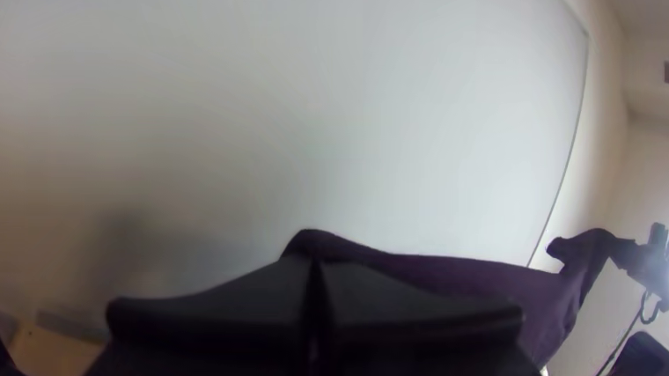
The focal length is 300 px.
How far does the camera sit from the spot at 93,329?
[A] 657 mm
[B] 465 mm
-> B
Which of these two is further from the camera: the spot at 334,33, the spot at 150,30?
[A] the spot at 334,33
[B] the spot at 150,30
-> A
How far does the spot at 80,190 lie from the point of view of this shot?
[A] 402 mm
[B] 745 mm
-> A
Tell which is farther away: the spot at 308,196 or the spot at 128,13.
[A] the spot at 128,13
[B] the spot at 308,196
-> B
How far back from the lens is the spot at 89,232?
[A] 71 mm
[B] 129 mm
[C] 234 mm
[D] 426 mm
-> D
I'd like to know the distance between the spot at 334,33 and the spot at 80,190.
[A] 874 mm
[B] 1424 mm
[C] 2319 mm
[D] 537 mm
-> D
